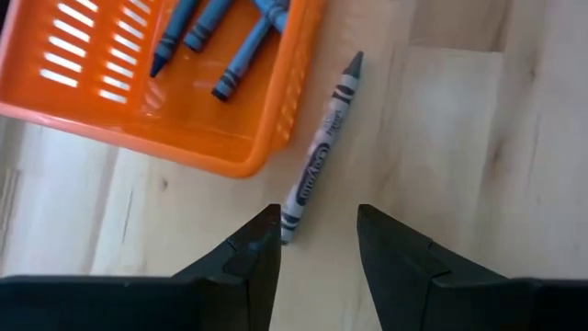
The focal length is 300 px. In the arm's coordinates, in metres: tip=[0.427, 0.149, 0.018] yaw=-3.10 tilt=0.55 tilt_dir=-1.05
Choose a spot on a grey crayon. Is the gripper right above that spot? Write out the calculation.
Grey crayon: pixel (322, 148)
Going straight down, the gripper lands at: (332, 217)
Error right in the image ≈ -0.003 m
Error up in the image ≈ 0.029 m
Image right, in the arm's axes = (cos(yaw), sin(yaw)) = (cos(-3.10), sin(-3.10)) = (-0.999, -0.042)
Image up, in the arm's axes = (-sin(yaw), cos(yaw)) = (0.042, -0.999)
Move = error right · image right + error up · image up = -0.003 · (-0.999, -0.042) + 0.029 · (0.042, -0.999) = (0.004, -0.029) m
Target = tip + move = (0.427, 0.149) + (0.004, -0.029) = (0.431, 0.120) m
Distance to move = √(0.004² + (-0.029)²) = 0.029 m
Lined up (within 0.02 m)? 0.029 ≥ 0.02, so no
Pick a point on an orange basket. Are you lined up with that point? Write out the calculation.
Orange basket: pixel (111, 102)
Going straight down, the gripper lands at: (332, 217)
Error right in the image ≈ -0.104 m
Error up in the image ≈ 0.055 m
Image right, in the arm's axes = (cos(yaw), sin(yaw)) = (cos(-3.10), sin(-3.10)) = (-0.999, -0.042)
Image up, in the arm's axes = (-sin(yaw), cos(yaw)) = (0.042, -0.999)
Move = error right · image right + error up · image up = -0.104 · (-0.999, -0.042) + 0.055 · (0.042, -0.999) = (0.106, -0.051) m
Target = tip + move = (0.427, 0.149) + (0.106, -0.051) = (0.533, 0.098) m
Distance to move = √(0.106² + (-0.051)²) = 0.118 m
Lined up (within 0.02 m)? 0.118 ≥ 0.02, so no
